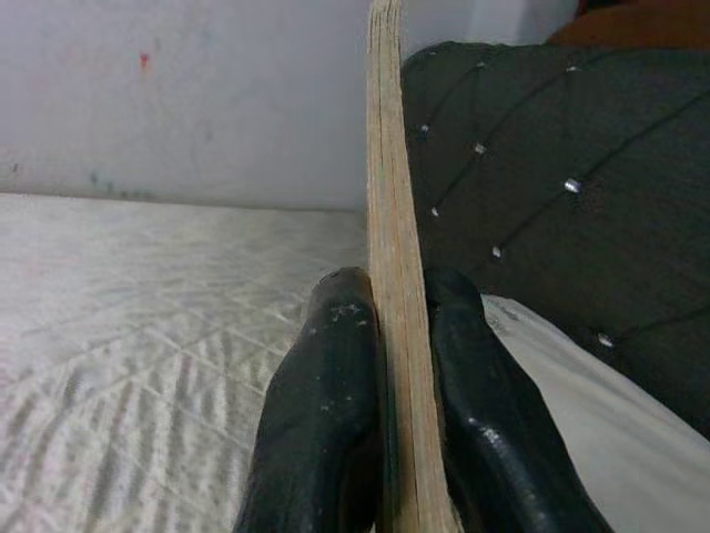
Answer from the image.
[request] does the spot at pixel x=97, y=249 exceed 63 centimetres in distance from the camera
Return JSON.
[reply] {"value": true}
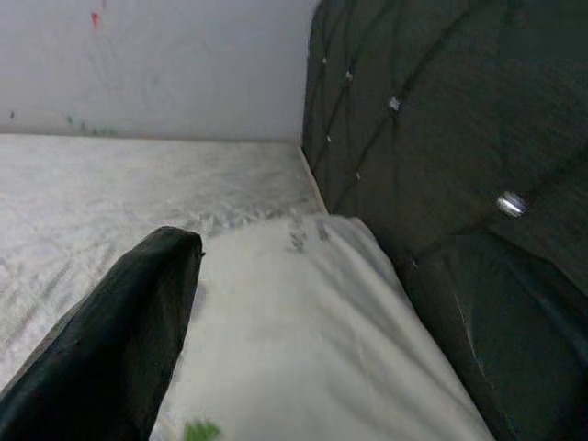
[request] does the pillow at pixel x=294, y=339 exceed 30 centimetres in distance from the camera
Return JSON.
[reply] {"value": true}
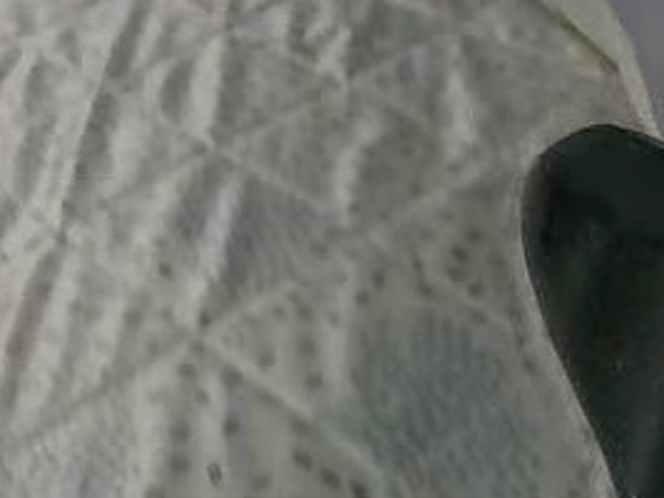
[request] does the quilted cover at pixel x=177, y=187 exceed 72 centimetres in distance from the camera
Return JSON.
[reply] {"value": false}
